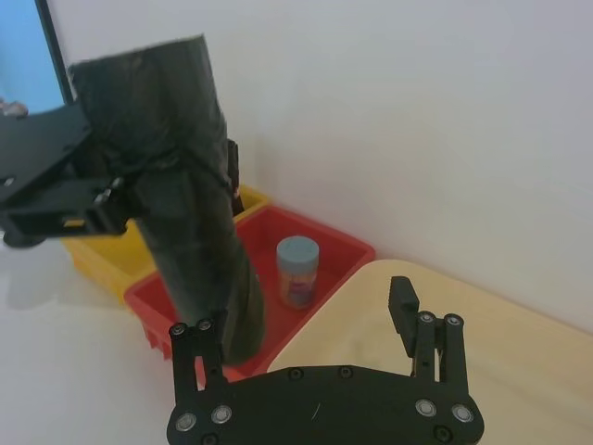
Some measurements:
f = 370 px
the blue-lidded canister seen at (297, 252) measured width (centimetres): 4.2
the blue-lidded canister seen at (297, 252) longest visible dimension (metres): 0.086
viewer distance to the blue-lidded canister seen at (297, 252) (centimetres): 41.5
